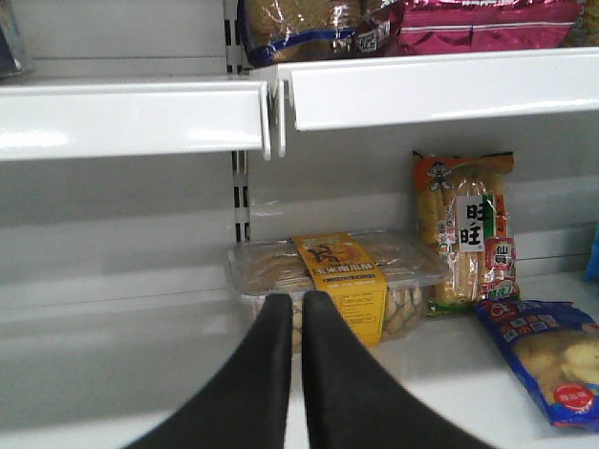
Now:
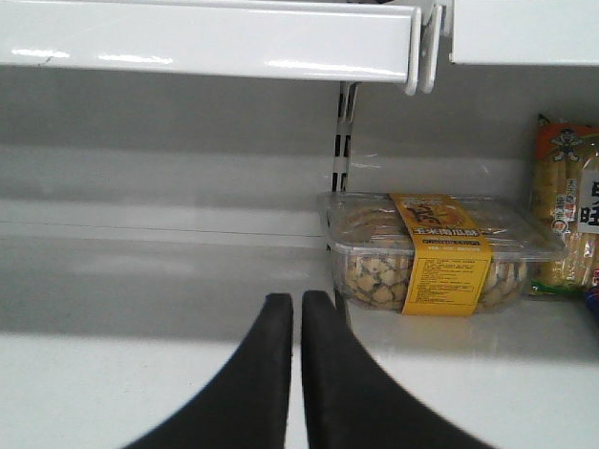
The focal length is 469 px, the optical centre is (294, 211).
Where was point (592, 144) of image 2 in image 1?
[461, 173]
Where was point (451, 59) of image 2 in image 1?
[296, 127]
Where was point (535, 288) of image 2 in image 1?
[433, 308]
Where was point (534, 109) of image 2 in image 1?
[408, 147]
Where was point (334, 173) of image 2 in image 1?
[237, 224]
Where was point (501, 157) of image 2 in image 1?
[387, 192]
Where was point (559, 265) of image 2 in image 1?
[450, 284]
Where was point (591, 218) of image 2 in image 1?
[470, 238]
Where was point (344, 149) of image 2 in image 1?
[243, 200]
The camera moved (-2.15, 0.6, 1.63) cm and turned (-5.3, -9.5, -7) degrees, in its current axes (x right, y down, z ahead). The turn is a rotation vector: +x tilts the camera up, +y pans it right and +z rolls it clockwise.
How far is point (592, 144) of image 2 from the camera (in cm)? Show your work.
In image 1: (461, 173)
Lens distortion: small
Without the rotation = (461, 173) rotated by (5.3, 9.5, 7) degrees = (564, 152)
Shift in x = 564 - 592 = -28 px
Pixels from centre = 564 - 294 = 270 px
Depth = (focal length · move right - pixels from centre · move ahead) / shift = (469 · (-2.15) - 270 · 1.63) / (-28) = (-1008.35 - 440.1) / (-28) = -1448.45 / (-28) = 51.7 cm
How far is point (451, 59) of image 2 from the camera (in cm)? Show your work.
In image 1: (296, 127)
Lens distortion: small
Without the rotation = (296, 127) rotated by (5.3, 9.5, 7) degrees = (389, 85)
Shift in x = 389 - 451 = -62 px
Pixels from centre = 389 - 294 = 95 px
Depth = (focal length · move right - pixels from centre · move ahead) / shift = (469 · (-2.15) - 95 · 1.63) / (-62) = (-1008.35 - 154.85) / (-62) = -1163.2 / (-62) = 18.8 cm
